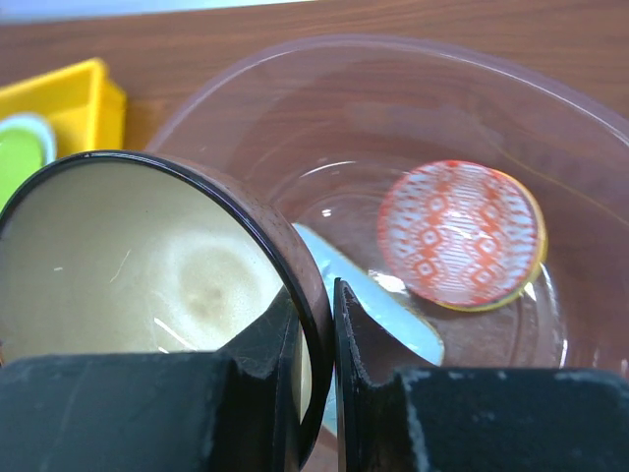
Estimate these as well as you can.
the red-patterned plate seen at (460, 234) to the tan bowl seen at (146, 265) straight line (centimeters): 23.7
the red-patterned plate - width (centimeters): 12.6
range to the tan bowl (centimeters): 17.5
